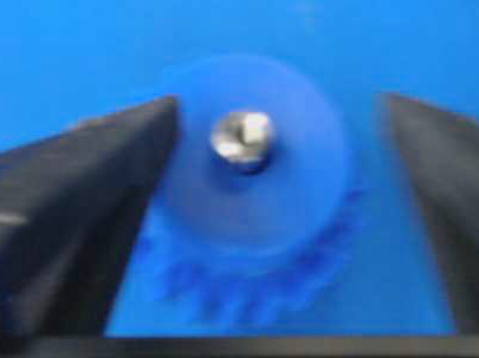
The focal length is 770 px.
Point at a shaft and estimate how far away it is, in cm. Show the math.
Pixel: (243, 136)
Endpoints: (211, 142), (272, 142)
Size in the image = 272 − 211 = 61 px
Real size ≈ 1.3 cm
Distance = focal length × real size / size in the image = 770 × 1.3 / 61 = 16.4 cm
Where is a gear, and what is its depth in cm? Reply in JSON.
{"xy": [251, 182], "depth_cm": 16.5}
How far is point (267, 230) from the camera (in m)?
0.161
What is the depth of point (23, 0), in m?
0.231
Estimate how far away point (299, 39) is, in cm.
23.7
